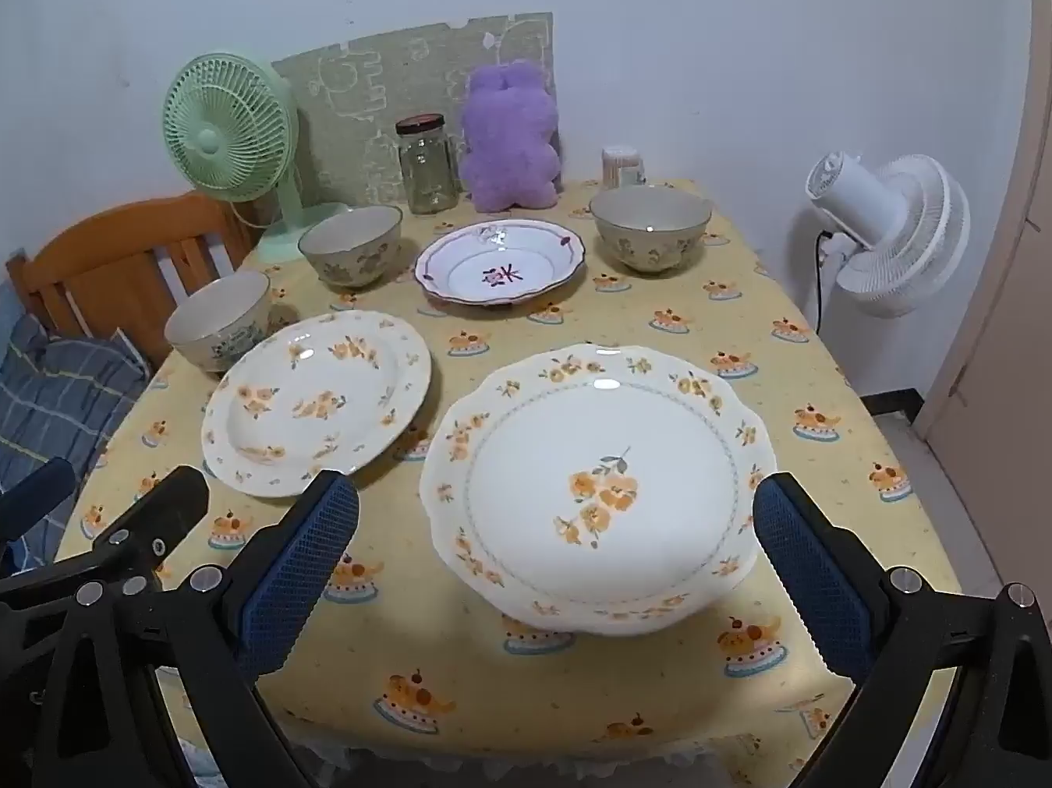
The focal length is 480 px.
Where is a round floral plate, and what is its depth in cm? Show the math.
Pixel: (499, 260)
Endpoints: (415, 269), (584, 255)
Apparent size = sqrt((584 - 415)**2 + (269 - 255)**2) = 170 px
Real size ~ 17.5 cm
Distance = focal length * real size / apparent size = 480 * 17.5 / 170 = 49.4 cm
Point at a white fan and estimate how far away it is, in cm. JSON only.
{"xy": [901, 218], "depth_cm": 57.9}
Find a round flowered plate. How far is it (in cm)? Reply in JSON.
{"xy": [586, 489], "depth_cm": 29.3}
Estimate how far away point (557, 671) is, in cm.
20.4
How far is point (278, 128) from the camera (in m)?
0.476
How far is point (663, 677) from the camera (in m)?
0.196
